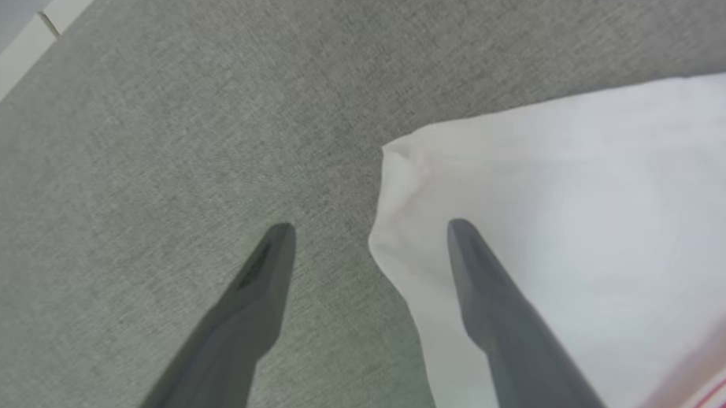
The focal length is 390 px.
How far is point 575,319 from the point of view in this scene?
0.112 m

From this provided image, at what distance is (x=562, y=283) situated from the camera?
0.365 feet

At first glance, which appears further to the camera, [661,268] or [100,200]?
[100,200]

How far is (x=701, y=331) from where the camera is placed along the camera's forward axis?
0.353 ft

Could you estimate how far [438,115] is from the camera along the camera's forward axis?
4.26 inches

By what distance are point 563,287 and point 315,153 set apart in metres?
0.085

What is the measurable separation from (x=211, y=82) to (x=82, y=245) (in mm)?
72

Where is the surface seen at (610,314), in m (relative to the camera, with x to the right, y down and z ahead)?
(0.075, 0.034, 0.110)

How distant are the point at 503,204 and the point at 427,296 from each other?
0.036 metres

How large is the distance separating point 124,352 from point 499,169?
0.140 metres

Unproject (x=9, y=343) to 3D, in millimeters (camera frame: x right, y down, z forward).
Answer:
(-131, 52, 146)

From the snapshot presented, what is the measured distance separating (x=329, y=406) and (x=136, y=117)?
0.113 m

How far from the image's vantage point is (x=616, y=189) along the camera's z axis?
0.104 m

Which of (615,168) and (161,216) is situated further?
(161,216)

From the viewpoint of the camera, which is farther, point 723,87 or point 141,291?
point 141,291

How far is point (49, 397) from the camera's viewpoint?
147 millimetres

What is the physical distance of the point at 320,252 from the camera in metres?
0.120

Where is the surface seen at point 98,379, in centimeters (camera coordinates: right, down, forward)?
(-9.5, 6.3, 14.2)

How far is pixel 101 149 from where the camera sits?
0.129 m

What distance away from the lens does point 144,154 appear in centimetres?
12.6

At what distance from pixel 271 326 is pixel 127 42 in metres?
0.100
